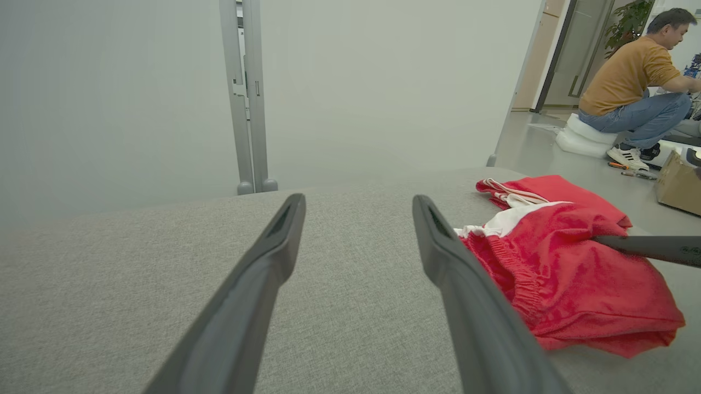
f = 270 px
- the garment at column 569, row 273 z-depth: 227mm
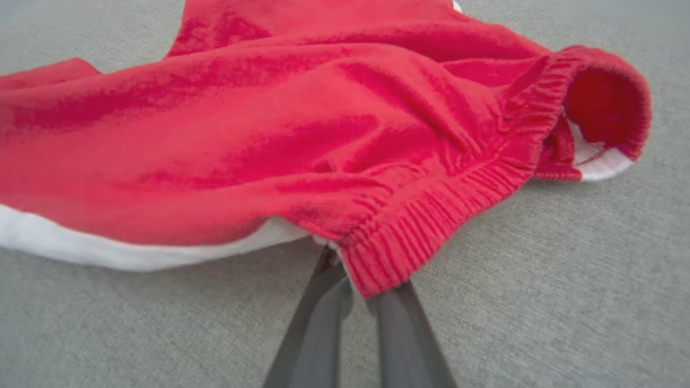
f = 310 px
- the point at column 564, row 300 z-depth: 120mm
